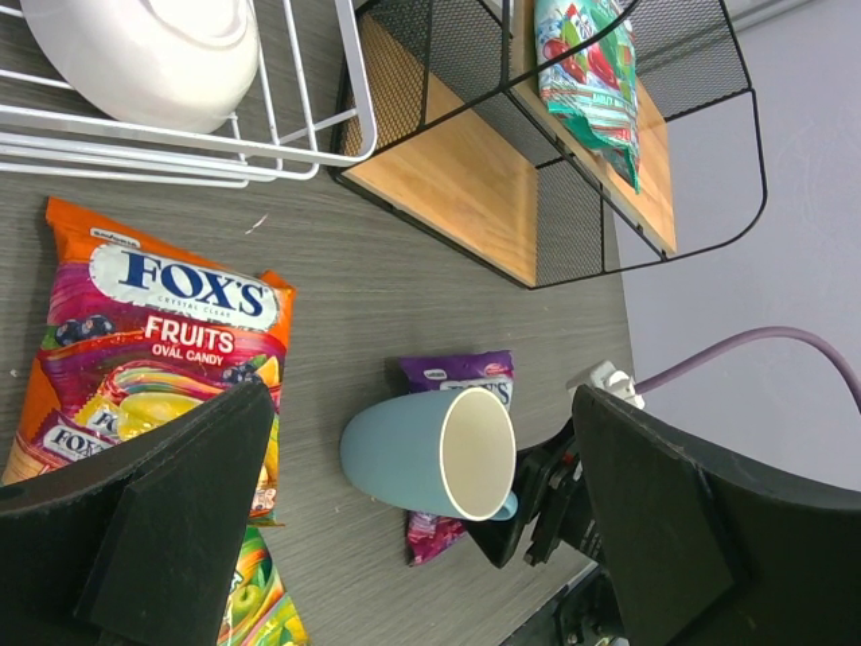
<question>What lateral offset do the fingertips have to make up to be aligned with the white bowl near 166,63 in centimeters?</question>
<answer>11.8 centimetres to the left</answer>
<question>If the gripper moves 14 centimetres in the direction it points, is it still short of the orange-red candy bag near 156,329, or not? Return a boolean.</question>
<answer>false</answer>
<question>The orange-red candy bag near 156,329 on the left side of the tool? Return a boolean.</question>
<answer>true</answer>
<question>How far away from the viewer does the white bowl sit in centimeters?</question>
<answer>24.1 centimetres</answer>
<question>Determine if the end effector, advanced 9.7 centimetres along its pointing direction, would still be short of the purple bag near 432,534. Return a boolean.</question>
<answer>false</answer>
<question>how far left-right is the purple bag near 432,534 relative to the hand
Report lengths in centimeters.</question>
<answer>0.4 centimetres to the right</answer>
